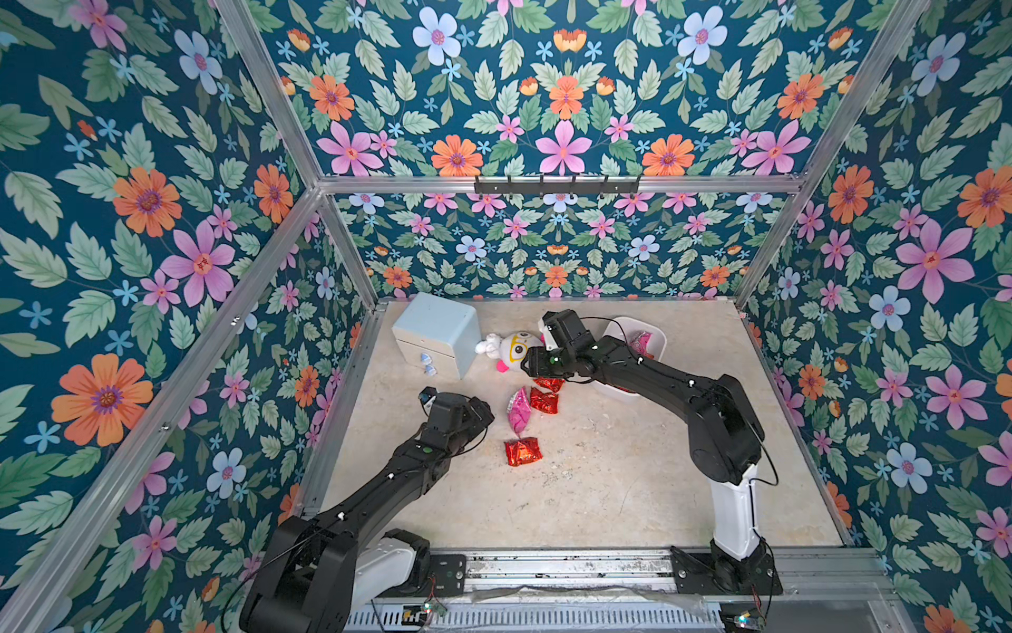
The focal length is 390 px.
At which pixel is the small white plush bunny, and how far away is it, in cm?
(489, 345), 105.7 cm
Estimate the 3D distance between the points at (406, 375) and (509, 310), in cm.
36.3
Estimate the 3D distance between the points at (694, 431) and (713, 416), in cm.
3.4
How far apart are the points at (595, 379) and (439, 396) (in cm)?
28.6
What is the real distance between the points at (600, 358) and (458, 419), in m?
0.28
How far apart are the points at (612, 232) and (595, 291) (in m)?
0.23
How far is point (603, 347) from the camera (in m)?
0.69
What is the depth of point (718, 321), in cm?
118.8
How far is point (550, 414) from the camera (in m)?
0.97
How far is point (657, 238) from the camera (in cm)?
109.6
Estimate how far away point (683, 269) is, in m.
1.18
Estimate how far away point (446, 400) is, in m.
0.69
